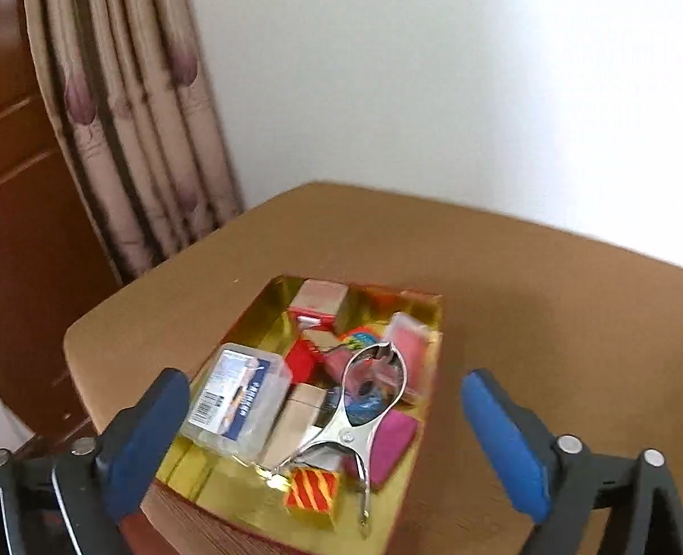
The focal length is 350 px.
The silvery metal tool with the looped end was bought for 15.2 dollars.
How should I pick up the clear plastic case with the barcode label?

Hold it gently by its sides and keep it level so the lid doesn't pop open.

How far off is the red tin box seen at (353, 547) from whoever took this picture? Round it.

Approximately 0.20 metres.

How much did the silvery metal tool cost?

15.2 dollars

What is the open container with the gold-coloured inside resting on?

The brown table surface

What's the z-distance of the curtain seen at (129, 116) from the camera? Round it.

Close to 0.71 metres.

Find the distance between the tan tablecloth seen at (583, 341) and the camera. Round it.

The depth is 0.33 metres.

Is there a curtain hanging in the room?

Yes, there is.

